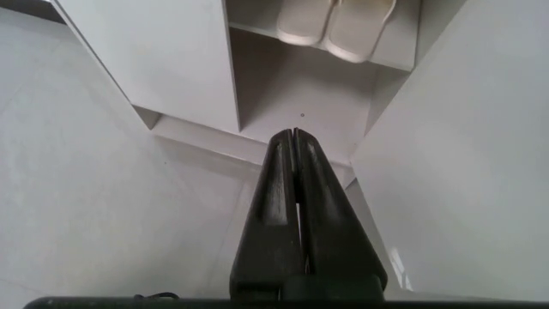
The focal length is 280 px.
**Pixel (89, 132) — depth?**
868 millimetres

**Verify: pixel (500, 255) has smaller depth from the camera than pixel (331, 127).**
yes

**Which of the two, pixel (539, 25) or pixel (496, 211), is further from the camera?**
pixel (496, 211)

